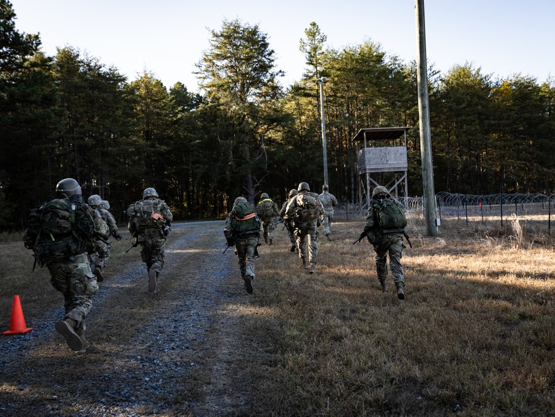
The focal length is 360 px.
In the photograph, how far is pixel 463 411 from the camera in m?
2.85

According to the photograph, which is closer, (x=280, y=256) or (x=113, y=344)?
(x=113, y=344)

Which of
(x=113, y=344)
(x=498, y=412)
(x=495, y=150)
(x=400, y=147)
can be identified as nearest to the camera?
(x=498, y=412)

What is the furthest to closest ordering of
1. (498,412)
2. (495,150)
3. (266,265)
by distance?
(495,150) > (266,265) > (498,412)

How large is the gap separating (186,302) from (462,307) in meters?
4.61

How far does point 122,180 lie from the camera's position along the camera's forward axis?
111 feet

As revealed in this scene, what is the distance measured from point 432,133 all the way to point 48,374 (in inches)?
1566

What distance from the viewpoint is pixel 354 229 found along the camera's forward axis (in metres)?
17.2

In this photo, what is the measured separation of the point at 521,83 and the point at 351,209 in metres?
30.2

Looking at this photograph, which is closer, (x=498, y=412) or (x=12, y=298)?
(x=498, y=412)

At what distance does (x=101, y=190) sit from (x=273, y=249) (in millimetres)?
25012

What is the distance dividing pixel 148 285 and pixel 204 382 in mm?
4649

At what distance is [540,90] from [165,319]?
2041 inches

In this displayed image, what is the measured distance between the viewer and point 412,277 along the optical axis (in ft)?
24.1

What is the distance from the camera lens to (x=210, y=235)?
1892 centimetres

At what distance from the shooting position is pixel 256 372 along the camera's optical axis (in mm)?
3736

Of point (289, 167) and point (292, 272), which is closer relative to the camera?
point (292, 272)

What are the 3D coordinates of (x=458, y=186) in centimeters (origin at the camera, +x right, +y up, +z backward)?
(2170, 263, -4255)

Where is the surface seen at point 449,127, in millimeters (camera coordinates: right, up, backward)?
(19316, 9138, -39942)

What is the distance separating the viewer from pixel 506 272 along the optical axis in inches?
277

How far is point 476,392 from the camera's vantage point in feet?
9.96

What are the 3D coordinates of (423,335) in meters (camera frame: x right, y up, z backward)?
(1.75, -1.52, -4.25)

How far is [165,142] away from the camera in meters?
42.1
